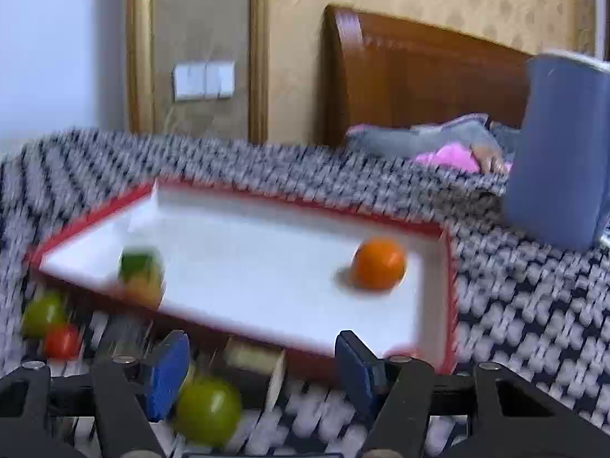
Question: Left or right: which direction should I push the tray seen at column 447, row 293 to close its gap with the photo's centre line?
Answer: Left.

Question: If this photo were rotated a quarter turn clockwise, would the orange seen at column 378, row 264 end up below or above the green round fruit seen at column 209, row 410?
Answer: Below.

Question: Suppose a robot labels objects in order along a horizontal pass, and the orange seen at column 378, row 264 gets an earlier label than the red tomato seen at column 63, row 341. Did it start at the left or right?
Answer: Right.

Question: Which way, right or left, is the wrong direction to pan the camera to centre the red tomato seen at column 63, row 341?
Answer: Right.

